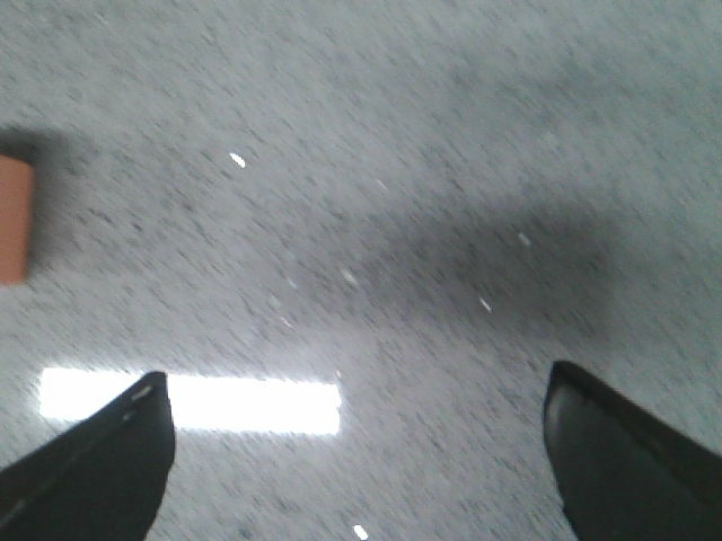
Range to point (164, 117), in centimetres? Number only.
27.2
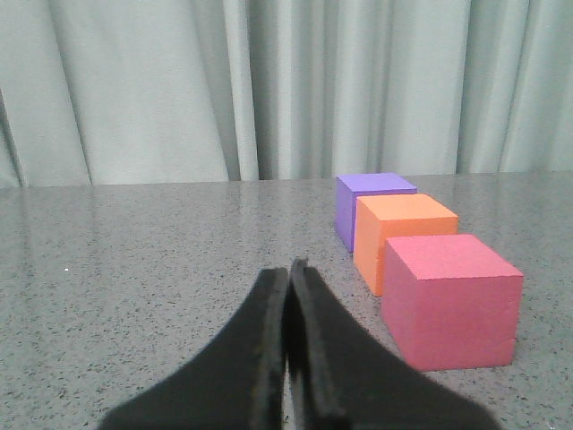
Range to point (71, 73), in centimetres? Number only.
60.7
